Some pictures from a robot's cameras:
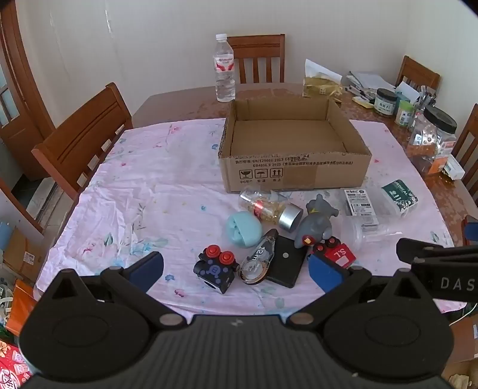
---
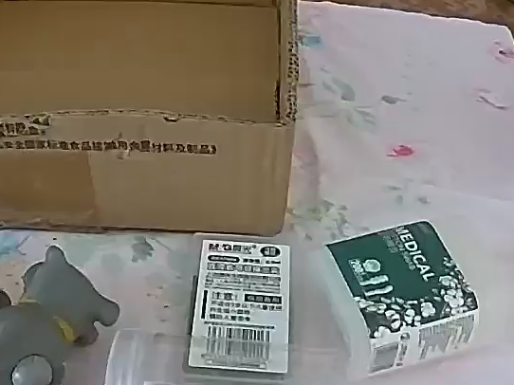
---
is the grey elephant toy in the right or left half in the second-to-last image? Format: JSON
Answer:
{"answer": "right"}
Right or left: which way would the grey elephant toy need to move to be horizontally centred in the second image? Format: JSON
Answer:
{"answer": "right"}
